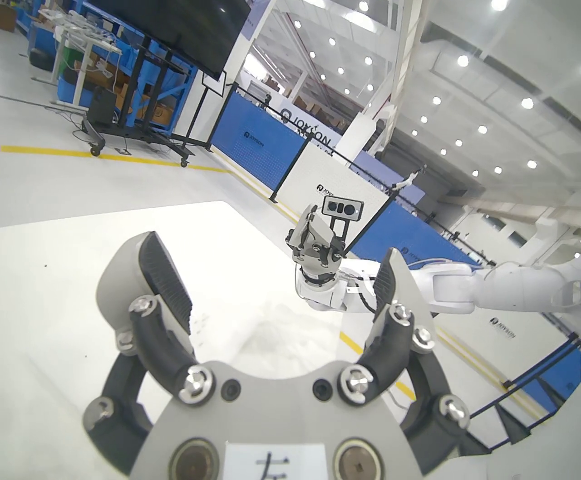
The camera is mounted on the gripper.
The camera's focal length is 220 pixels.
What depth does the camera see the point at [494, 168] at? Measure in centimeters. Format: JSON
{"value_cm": 491.0}

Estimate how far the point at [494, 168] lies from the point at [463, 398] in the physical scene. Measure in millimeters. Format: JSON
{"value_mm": 5463}

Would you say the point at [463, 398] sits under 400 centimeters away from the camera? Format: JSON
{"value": true}

